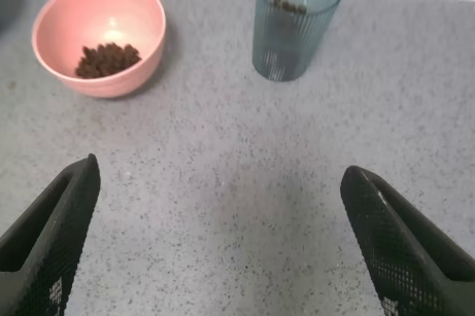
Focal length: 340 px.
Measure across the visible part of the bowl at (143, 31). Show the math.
Real size ≈ 14.0 cm
Edges: (33, 49), (162, 49)
Size in the image = 162 − 33 = 129 px
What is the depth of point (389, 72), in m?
0.413
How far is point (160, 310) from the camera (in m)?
0.330
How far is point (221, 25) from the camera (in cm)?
45.5
